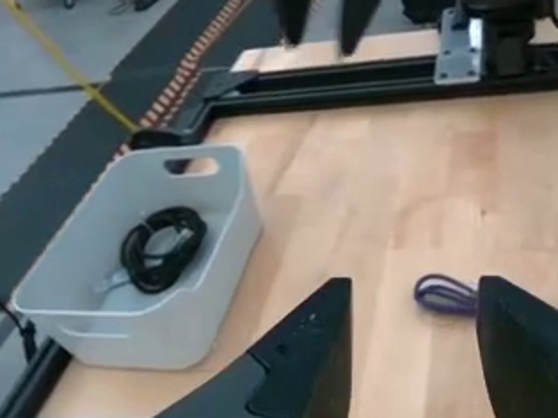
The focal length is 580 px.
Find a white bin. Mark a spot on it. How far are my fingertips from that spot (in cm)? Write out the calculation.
Where the fingertips would meet: at (413, 313), depth ≈ 11.0 cm
White bin: at (119, 328), depth ≈ 41.3 cm
Ahead = object depth − fingertip depth = 41.3 − 11.0 = 30.3 cm
Right of the fingertips ≈ -18.3 cm
Down from the fingertips ≈ 6.4 cm
Total distance = √(ahead² + right² + down²) = √(30.3² + (-18.3)² + 6.4²) = 36.0 cm
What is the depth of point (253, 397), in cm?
6.3
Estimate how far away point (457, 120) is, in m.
0.628
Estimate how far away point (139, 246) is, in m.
0.536
